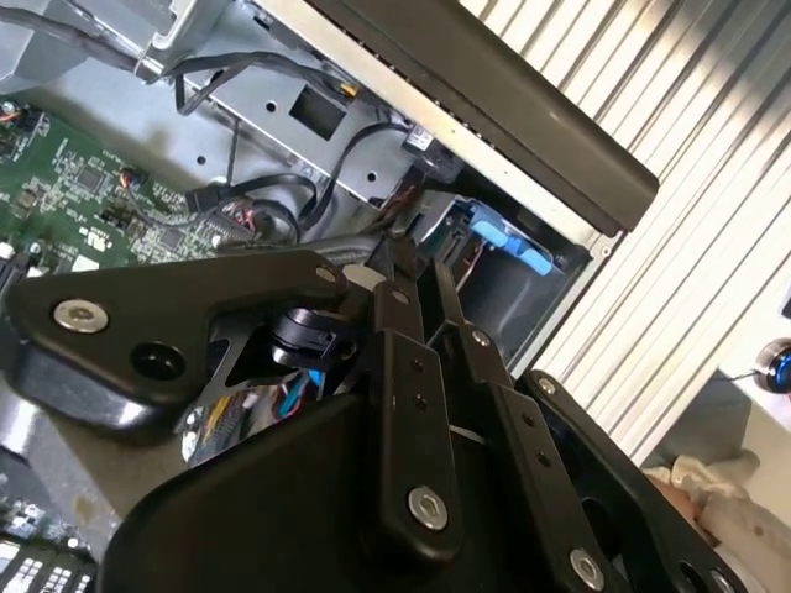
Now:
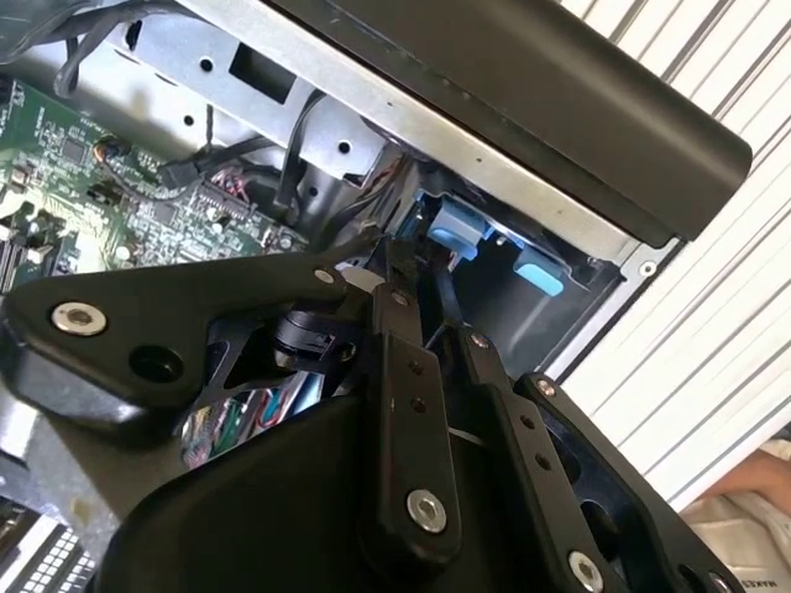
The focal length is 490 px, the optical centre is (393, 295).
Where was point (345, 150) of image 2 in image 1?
[372, 179]
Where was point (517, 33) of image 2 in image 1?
[531, 96]
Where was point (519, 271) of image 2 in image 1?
[522, 256]
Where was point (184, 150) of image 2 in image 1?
[195, 184]
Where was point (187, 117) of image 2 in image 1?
[200, 158]
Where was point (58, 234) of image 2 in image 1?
[57, 255]
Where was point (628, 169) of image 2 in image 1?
[593, 184]
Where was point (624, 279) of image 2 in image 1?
[592, 259]
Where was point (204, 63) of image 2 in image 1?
[269, 106]
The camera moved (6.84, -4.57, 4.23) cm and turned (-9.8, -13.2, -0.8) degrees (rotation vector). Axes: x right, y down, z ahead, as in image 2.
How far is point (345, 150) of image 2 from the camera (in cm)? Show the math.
Match in image 1: (372, 179)
Lens distortion: small
With the camera's turn undone = (372, 179) rotated by (9.8, 13.2, 0.8) degrees = (491, 83)
Parallax in x = 491 − 345 = 146 px
Pixels from centre = 491 − 393 = 98 px
Depth = (focal length × move right − pixels from centre × move ahead) ÷ parallax = (490 × 6.84 − 98 × 4.23) ÷ 146 = (3351.6 − 414.54) ÷ 146 = 2937.06 ÷ 146 = 20.1 cm
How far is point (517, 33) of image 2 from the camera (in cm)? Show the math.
Match in image 1: (531, 96)
Lens distortion: small
With the camera's turn undone = (531, 96) rotated by (9.8, 13.2, 0.8) degrees = (690, -36)
Parallax in x = 690 − 517 = 173 px
Pixels from centre = 690 − 393 = 297 px
Depth = (focal length × move right − pixels from centre × move ahead) ÷ parallax = (490 × 6.84 − 297 × 4.23) ÷ 173 = (3351.6 − 1256.31) ÷ 173 = 2095.29 ÷ 173 = 12.1 cm
